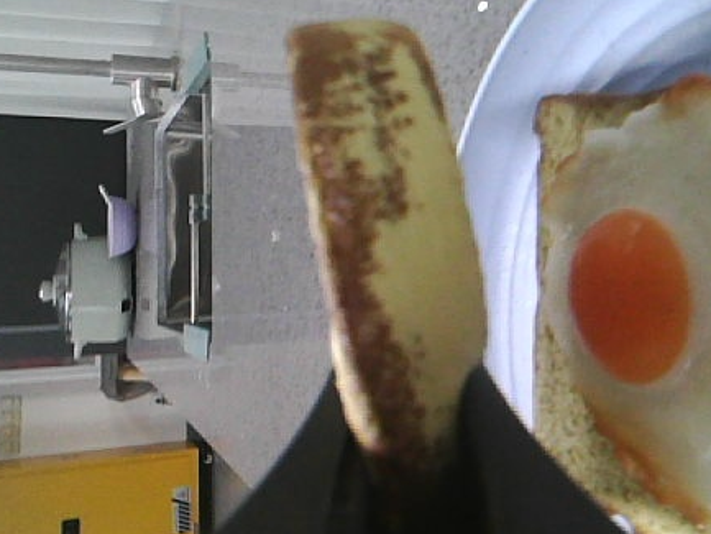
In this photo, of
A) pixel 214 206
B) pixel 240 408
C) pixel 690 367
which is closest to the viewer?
pixel 690 367

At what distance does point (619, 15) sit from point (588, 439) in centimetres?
11.1

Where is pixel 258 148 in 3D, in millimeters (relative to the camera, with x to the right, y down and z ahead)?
(-82, -100, 683)

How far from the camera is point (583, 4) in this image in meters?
0.21

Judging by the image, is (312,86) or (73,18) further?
(73,18)

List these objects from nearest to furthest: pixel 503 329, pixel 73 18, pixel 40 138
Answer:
pixel 503 329, pixel 73 18, pixel 40 138

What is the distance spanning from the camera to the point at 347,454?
0.09 metres

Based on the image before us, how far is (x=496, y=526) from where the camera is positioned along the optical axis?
0.246 ft

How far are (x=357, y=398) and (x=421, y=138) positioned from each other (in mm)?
31

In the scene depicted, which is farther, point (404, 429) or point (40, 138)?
point (40, 138)

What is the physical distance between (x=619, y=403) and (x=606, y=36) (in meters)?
0.10

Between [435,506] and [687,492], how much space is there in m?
0.10

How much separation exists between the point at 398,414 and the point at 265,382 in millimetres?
572

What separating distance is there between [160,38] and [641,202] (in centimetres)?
128.0

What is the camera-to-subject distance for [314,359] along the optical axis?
52.8cm

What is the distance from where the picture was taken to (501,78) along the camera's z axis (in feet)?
0.79

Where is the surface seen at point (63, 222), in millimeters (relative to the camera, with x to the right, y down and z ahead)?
(-664, -103, 1882)

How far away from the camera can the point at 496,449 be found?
0.291 feet

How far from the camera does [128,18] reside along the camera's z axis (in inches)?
52.63

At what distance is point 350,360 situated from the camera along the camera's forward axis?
0.293 feet

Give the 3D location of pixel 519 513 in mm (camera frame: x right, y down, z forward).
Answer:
(15, 23, 77)

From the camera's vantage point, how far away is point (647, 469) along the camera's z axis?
182 mm

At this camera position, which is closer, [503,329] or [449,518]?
[449,518]
